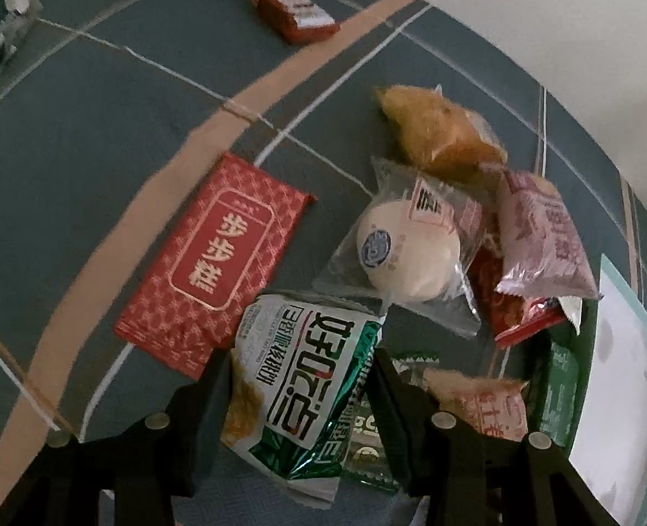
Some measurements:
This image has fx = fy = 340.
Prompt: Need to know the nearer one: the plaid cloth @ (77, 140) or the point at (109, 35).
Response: The plaid cloth @ (77, 140)

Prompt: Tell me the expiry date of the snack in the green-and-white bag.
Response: I can't tell its expiry date from this photo.

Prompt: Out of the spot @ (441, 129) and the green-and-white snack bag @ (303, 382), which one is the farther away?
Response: The spot @ (441, 129)

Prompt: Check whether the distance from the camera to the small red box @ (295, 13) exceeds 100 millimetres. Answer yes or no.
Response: Yes

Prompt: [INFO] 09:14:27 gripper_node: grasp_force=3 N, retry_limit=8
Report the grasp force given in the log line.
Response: 3 N

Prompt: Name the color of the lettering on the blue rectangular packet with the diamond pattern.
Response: The rectangular packet with the diamond pattern is red, not blue, and its large lettering is white.

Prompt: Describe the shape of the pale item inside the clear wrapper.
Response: It is round, like a flat disc.

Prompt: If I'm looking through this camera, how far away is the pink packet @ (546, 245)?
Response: 139 millimetres

